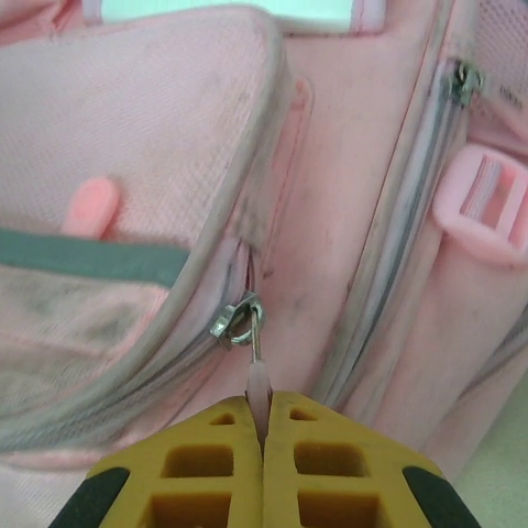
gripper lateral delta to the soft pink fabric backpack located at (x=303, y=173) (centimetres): right: 1.0
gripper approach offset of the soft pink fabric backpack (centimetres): 5.8
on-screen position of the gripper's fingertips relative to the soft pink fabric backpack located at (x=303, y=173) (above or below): below
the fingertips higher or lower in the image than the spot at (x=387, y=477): higher
